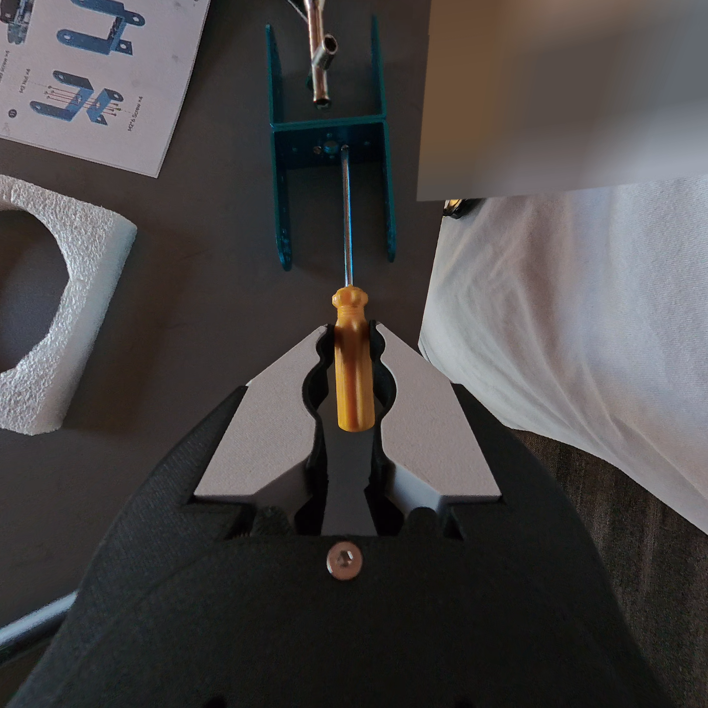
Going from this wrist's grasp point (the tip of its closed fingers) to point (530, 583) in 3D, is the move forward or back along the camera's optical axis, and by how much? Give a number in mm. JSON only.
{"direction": "back", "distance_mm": 105}

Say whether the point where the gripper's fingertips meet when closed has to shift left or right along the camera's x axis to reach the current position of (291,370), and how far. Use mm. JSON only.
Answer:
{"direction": "left", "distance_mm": 21}

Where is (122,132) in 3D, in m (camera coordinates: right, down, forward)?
(-0.132, -0.127, 0.170)

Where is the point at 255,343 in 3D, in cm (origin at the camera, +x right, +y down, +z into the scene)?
(-5.2, -0.6, 15.7)

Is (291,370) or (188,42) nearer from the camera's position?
(291,370)

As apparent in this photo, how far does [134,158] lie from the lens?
6.63 inches

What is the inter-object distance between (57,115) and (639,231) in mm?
320

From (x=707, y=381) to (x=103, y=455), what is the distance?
11.58 inches

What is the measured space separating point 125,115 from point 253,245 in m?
0.109

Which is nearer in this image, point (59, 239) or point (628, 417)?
point (59, 239)

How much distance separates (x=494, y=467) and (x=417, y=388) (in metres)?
0.031

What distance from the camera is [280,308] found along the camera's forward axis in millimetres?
159

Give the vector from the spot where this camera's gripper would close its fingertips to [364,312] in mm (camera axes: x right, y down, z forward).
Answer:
(6, -8, 5)

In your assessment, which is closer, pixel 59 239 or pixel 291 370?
pixel 291 370

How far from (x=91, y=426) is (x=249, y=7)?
25.5cm

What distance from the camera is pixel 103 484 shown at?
15.1 centimetres

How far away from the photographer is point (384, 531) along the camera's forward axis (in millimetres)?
145

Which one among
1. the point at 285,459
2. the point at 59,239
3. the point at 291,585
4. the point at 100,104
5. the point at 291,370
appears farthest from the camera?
the point at 100,104

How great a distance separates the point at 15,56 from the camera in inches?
6.85

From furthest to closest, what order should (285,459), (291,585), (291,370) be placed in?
1. (291,370)
2. (285,459)
3. (291,585)

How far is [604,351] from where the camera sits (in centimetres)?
17.4

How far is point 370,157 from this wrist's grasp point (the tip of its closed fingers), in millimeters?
94

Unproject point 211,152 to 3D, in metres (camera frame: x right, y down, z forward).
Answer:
(-0.081, -0.114, 0.168)

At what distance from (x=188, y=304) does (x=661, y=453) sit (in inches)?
10.67

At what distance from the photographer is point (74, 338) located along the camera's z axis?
0.148 m

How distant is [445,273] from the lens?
0.925 ft

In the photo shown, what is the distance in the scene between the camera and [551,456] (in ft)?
4.142
